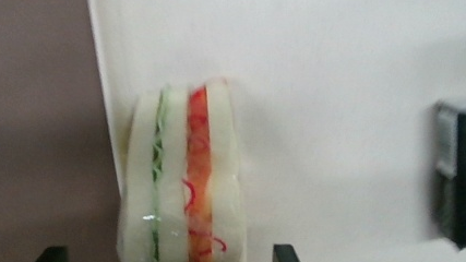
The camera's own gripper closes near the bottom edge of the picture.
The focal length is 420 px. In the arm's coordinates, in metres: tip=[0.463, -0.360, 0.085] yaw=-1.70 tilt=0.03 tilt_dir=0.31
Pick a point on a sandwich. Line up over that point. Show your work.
Sandwich: at (183, 223)
Going straight down, the gripper lands at: (193, 253)
Error right in the picture ~ -0.003 m
Error up in the picture ~ 0.014 m
Picture right, in the arm's axes = (cos(yaw), sin(yaw)) = (cos(-1.70), sin(-1.70)) = (-0.129, -0.992)
Picture up, in the arm's axes = (-sin(yaw), cos(yaw)) = (0.992, -0.129)
Move = error right * picture right + error up * picture up = -0.003 * (-0.129, -0.992) + 0.014 * (0.992, -0.129) = (0.014, 0.001) m
Goal = tip + move = (0.463, -0.360) + (0.014, 0.001) = (0.477, -0.359) m
Length of the move = sqrt(0.014**2 + 0.001**2) = 0.014 m
Lined up to begin with (within 0.02 m)? 0.014 < 0.02, so yes
